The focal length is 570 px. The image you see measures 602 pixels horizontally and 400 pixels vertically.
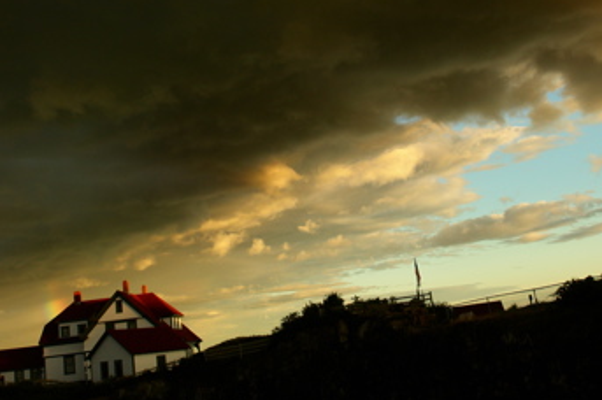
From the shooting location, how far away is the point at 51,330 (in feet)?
188

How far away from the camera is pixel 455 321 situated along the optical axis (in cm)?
3247

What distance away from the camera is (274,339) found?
3840cm

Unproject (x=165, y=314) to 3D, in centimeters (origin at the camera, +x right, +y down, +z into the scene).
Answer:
(-1321, 1119, 5888)

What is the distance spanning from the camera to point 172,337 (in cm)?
5161

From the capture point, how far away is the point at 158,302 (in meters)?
61.6

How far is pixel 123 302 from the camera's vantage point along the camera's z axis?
178ft

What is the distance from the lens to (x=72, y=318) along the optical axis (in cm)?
5589

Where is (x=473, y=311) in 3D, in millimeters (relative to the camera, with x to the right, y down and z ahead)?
(11420, 7297, 37739)

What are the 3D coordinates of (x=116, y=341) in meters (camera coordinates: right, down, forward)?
(-15.34, 11.70, 50.50)

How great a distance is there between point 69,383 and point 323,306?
2347 cm

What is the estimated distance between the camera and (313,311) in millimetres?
39340

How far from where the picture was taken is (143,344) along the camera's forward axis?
165 feet
